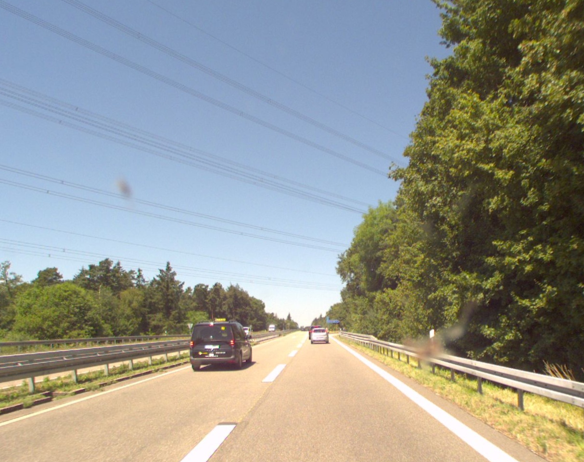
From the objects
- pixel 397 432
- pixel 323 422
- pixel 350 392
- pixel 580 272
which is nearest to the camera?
pixel 397 432

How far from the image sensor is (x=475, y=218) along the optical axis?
1375cm

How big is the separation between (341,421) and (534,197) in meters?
6.01

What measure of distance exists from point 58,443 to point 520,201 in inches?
406

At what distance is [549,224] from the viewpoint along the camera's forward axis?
31.9 ft

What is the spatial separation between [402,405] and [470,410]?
1.41 m

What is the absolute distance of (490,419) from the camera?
697cm

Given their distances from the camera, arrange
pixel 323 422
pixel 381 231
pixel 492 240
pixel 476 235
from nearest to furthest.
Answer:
pixel 323 422
pixel 492 240
pixel 476 235
pixel 381 231

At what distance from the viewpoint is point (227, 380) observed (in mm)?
14280

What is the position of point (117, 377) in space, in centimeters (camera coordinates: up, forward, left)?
(-436, 1374, 525)

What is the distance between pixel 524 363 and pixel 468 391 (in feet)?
5.26

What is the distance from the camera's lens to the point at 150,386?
12.8 m

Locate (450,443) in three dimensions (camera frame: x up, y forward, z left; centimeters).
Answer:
(-276, 572, -211)

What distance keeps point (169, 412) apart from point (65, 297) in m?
78.9

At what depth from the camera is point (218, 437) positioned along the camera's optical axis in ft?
21.3

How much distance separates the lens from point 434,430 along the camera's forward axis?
20.7 feet

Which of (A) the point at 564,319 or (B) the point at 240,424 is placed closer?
(B) the point at 240,424

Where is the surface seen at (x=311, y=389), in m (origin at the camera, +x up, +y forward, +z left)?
(-3.89, 11.12, -0.50)

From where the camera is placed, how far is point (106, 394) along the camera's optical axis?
11193 millimetres

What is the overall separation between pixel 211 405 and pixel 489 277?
26.1 ft

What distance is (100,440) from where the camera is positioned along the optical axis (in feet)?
20.9

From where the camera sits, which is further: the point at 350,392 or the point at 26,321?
the point at 26,321

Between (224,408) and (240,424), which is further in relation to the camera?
(224,408)
